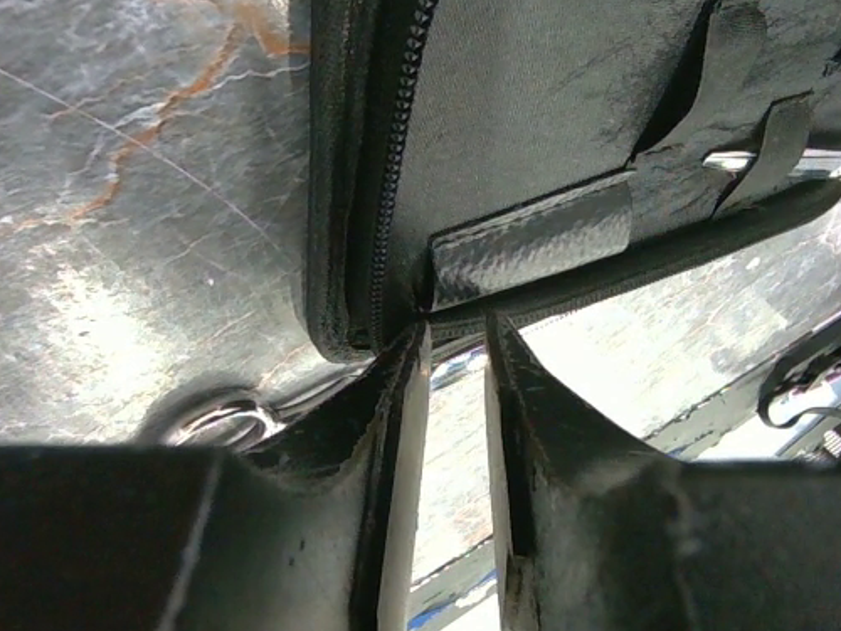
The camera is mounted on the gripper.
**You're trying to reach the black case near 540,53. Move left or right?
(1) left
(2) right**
(2) right

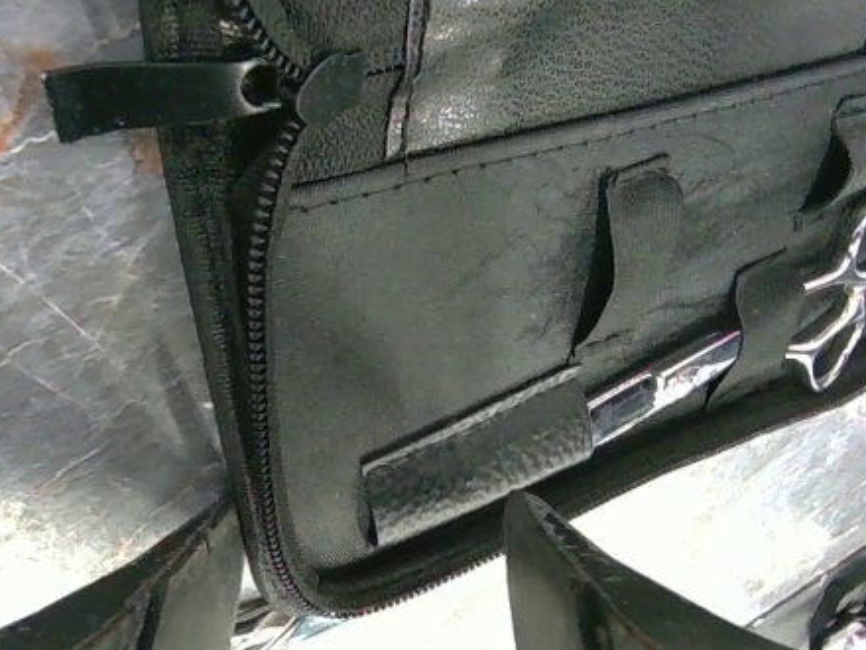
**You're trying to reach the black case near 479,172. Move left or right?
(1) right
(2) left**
(1) right

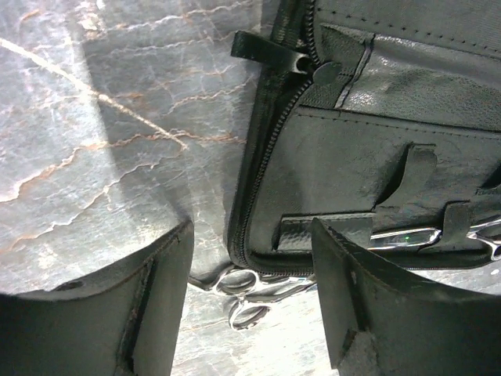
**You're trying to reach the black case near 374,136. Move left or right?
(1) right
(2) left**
(1) right

